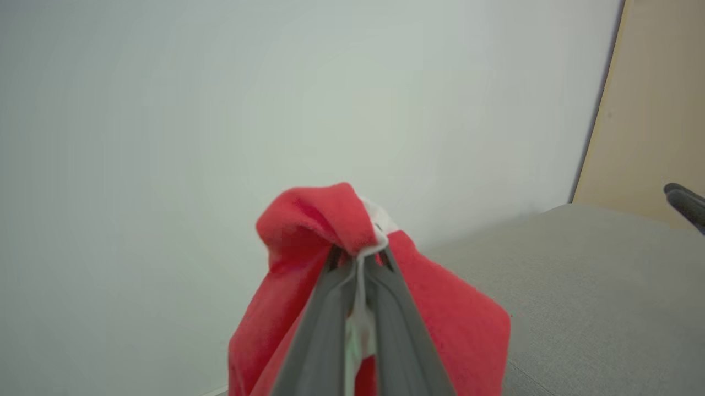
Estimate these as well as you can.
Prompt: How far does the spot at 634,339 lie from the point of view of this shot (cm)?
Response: Roughly 41.9cm

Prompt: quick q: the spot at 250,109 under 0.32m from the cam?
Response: Nope

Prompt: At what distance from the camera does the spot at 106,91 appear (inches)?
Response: Roughly 14.8in

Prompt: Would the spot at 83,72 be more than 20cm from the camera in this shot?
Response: Yep

